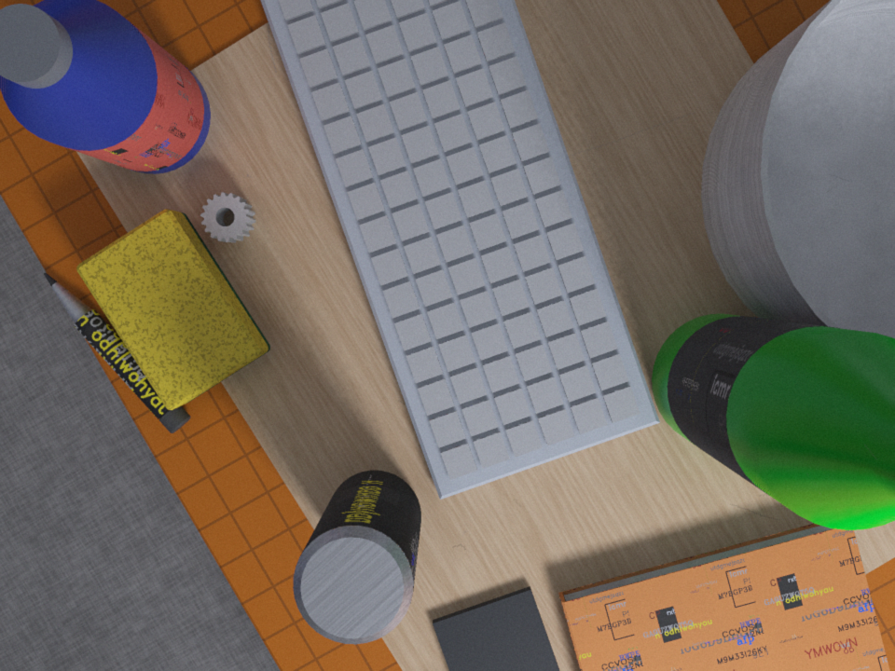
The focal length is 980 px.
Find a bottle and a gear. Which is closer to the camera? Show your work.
Bottle: pixel (100, 86), depth ≈ 41.3 cm
Gear: pixel (217, 215), depth ≈ 53.8 cm
Depths: 41.3 < 53.8
Answer: bottle
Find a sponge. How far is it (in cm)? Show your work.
Pixel: (173, 308)
Opposite edges: (125, 233), (220, 381)
Apparent size = sqrt((220 - 125)^2 + (381 - 233)^2) = 176 px
Physical size ≈ 9.3 cm
Depth = focal length * physical size / apparent size = 980 * 9.3 / 176 = 51.8 cm
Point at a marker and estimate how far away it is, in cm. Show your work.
Pixel: (117, 356)
Opposite edges: (44, 273), (181, 425)
Apparent size = sqrt((181 - 44)^2 + (425 - 273)^2) = 205 px
Physical size ≈ 11.5 cm
Depth = focal length * physical size / apparent size = 980 * 11.5 / 205 = 55.0 cm
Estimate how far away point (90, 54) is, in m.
0.406
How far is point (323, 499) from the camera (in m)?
0.560
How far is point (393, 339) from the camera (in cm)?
54.1
